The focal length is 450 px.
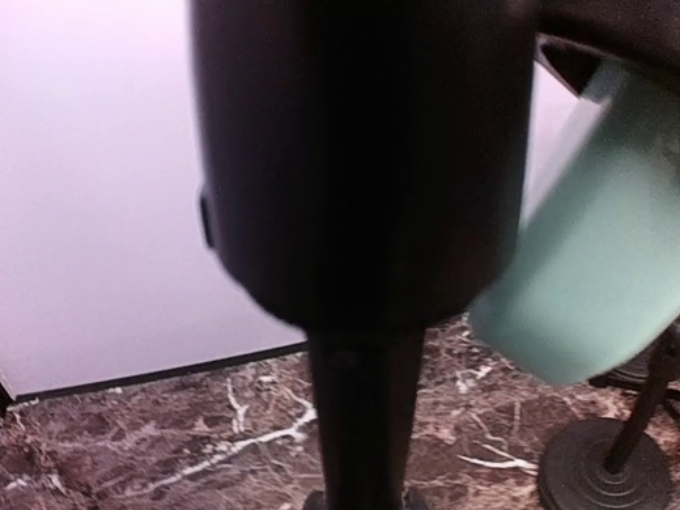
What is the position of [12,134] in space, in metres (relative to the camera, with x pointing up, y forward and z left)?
(0.109, 0.316, 0.292)

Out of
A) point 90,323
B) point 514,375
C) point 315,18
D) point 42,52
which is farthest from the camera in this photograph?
point 90,323

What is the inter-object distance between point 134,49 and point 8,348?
0.360m

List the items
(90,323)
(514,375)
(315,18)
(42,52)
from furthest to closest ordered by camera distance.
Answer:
(90,323), (514,375), (42,52), (315,18)

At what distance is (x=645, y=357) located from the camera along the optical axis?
1.135ft

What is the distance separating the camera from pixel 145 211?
1.249 ft

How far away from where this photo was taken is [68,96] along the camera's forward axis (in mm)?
317

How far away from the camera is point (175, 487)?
318 mm

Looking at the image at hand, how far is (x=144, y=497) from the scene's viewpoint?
30.9 cm

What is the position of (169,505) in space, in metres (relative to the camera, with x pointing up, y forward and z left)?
(-0.198, 0.303, 0.138)

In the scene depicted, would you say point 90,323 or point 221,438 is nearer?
point 221,438

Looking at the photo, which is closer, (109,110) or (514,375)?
(109,110)

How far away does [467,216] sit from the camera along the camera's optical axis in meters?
0.037

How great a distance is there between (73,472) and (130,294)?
184mm

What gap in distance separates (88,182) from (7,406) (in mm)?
323

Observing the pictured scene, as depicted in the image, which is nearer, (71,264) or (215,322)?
(71,264)

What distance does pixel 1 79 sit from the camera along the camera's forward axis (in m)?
0.292

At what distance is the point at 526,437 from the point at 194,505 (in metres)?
0.274

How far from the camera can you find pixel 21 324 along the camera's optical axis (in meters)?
0.402

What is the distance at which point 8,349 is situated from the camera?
1.355ft

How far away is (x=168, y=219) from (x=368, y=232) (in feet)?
1.274

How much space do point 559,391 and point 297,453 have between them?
23.7cm

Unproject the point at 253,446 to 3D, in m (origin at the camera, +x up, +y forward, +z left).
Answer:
(-0.161, 0.351, 0.074)
